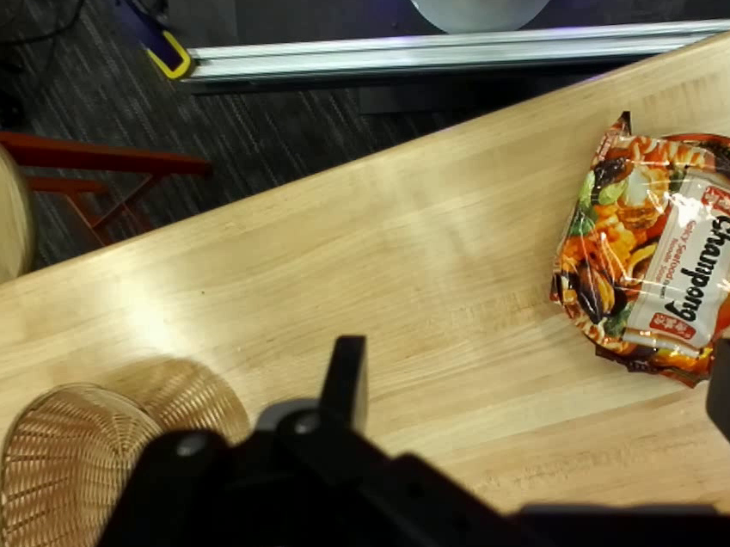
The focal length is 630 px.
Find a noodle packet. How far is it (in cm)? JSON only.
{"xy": [683, 197], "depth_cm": 41.0}
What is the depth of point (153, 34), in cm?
54.2
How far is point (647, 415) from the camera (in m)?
0.465
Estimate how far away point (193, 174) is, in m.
1.411
